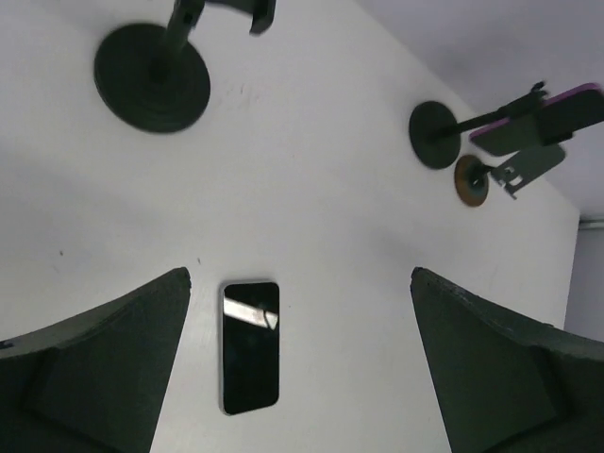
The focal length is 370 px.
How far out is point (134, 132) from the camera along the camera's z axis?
0.373m

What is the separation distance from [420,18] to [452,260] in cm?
37.6

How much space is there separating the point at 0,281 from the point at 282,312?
276 millimetres

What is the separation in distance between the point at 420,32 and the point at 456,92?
0.142 m

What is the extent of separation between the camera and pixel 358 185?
20.44 inches

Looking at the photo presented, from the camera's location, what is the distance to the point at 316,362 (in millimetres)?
471

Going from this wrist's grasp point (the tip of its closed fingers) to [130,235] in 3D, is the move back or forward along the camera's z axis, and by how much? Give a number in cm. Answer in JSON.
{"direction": "forward", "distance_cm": 21.8}

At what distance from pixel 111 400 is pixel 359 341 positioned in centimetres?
44.9

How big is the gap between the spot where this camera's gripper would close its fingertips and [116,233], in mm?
280

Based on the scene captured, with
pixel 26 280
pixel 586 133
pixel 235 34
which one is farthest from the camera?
pixel 586 133

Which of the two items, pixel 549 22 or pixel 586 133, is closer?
pixel 549 22

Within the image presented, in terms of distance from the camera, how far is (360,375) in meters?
0.505

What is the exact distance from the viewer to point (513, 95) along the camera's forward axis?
615 mm

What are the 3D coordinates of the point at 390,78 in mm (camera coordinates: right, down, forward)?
(131, -234, 562)

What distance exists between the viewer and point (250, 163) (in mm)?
438

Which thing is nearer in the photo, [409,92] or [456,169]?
[409,92]

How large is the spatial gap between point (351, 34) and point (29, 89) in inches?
15.86

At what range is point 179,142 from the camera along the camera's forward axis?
0.396 metres

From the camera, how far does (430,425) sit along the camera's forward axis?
57.2cm

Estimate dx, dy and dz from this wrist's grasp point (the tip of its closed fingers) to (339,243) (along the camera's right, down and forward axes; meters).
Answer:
(0.049, -0.003, 0.348)

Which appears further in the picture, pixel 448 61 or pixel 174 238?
pixel 448 61

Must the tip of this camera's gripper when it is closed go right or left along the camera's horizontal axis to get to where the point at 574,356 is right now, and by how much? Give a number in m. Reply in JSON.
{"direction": "right", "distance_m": 0.047}

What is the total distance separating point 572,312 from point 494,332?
966 mm

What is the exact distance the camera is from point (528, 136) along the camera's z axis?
0.461 meters

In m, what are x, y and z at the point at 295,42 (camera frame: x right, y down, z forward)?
(-0.011, -0.246, 0.478)

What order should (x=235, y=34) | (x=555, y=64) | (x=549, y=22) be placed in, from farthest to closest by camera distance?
(x=555, y=64) → (x=549, y=22) → (x=235, y=34)

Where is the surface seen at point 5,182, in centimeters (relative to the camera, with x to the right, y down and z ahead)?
(-26.0, -4.3, 31.8)
